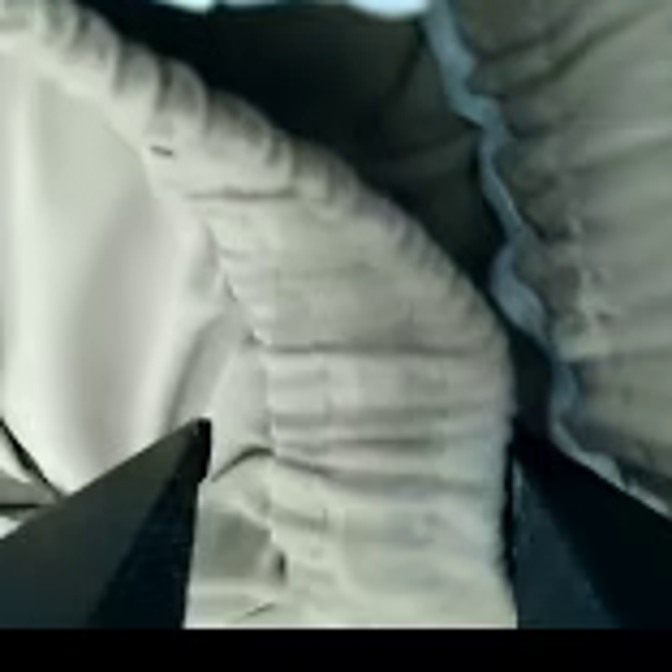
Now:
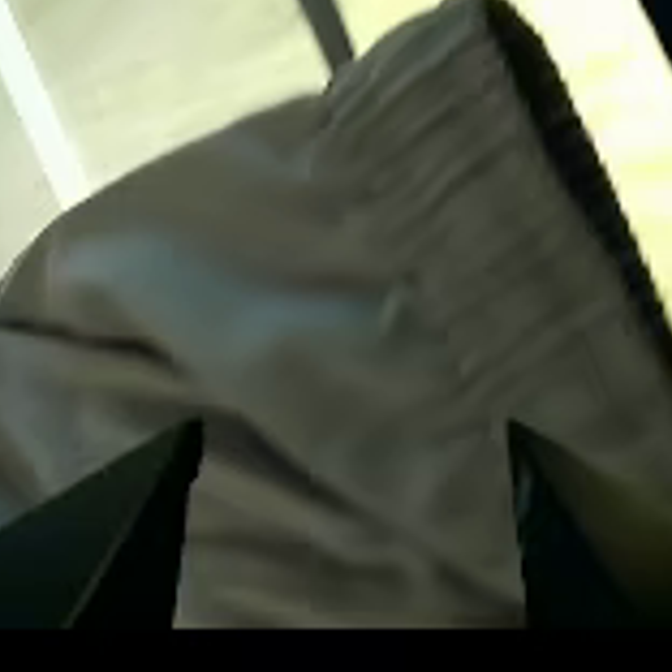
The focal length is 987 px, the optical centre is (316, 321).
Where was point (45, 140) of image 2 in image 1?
out of view
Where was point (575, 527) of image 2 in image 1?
on the gripper
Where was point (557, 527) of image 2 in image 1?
on the gripper
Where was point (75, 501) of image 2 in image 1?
on the gripper
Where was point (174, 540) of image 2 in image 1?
on the gripper
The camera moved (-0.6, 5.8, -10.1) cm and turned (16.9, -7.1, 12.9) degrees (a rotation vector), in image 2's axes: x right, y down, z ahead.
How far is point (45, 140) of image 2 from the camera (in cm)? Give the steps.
Same point in image 1: out of view, so can't triangulate
Depth by eye ≈ 33.7 cm
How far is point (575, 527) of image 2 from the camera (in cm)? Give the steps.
Same point in image 1: it moves with the camera, so can't triangulate
Depth by eye ≈ 13.0 cm
